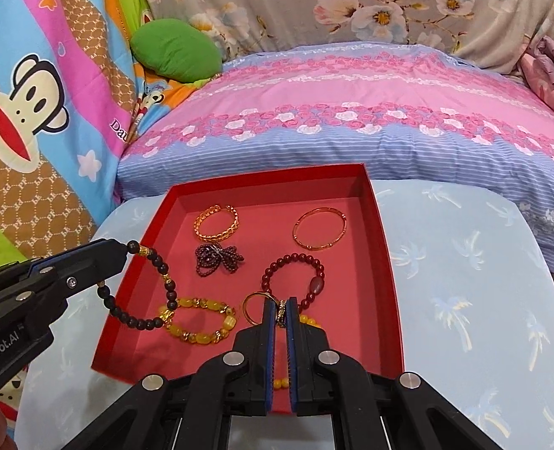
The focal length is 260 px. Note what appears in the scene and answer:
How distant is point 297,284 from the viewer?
238mm

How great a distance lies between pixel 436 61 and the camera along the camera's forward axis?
64.0 centimetres

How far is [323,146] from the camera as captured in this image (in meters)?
0.35

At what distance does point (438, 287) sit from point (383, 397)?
0.18 metres

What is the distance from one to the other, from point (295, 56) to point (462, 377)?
98.3cm

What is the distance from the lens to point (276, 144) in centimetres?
36.8

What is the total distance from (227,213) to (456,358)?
0.30 m

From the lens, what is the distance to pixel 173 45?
0.65 m

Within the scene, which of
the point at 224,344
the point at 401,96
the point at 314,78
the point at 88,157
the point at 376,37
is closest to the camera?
the point at 224,344

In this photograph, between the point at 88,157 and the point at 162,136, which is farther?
the point at 162,136

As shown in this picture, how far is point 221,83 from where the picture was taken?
2.363 ft

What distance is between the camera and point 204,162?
0.40 metres

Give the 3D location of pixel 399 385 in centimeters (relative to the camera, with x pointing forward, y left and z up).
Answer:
(6.0, -3.6, -4.7)

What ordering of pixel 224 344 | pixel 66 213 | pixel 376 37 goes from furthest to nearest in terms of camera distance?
pixel 376 37
pixel 66 213
pixel 224 344

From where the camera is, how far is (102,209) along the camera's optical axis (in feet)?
1.36

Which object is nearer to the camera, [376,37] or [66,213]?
[66,213]

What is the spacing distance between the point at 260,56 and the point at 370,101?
0.69m

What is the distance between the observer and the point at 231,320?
0.22 meters

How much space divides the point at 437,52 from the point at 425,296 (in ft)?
3.19

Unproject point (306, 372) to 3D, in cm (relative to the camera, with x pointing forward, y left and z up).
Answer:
(7.2, -0.9, -4.6)

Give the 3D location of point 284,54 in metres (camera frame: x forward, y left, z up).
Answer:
(0.858, -0.028, 0.667)

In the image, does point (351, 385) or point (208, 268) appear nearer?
point (351, 385)

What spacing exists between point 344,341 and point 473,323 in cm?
12.0
